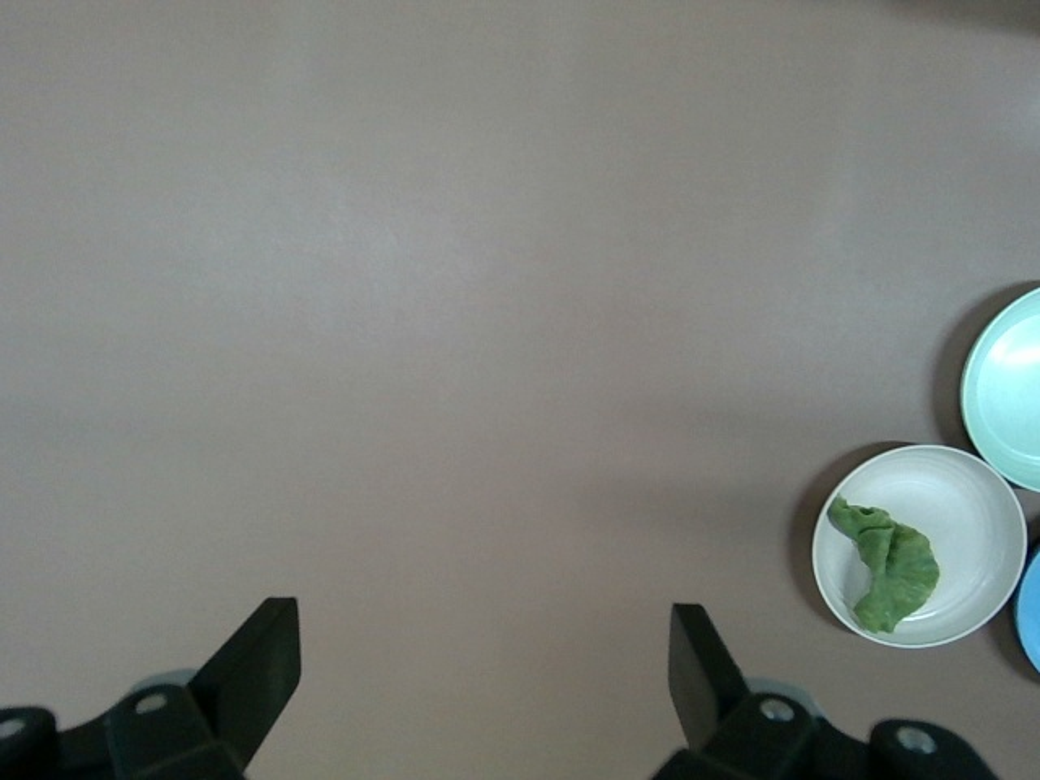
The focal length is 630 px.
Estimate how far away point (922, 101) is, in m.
0.565
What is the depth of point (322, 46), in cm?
57.4
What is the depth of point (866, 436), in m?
0.600
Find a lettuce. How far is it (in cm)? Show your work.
Position in the image: (891, 564)
Edge pixels: (874, 507), (904, 618)
Span in the image = sqrt((904 - 874)**2 + (618 - 507)**2) = 115 px
Real span ~ 11.1 cm
Distance = focal length * real span / span in the image = 630 * 11.1 / 115 = 60.8 cm
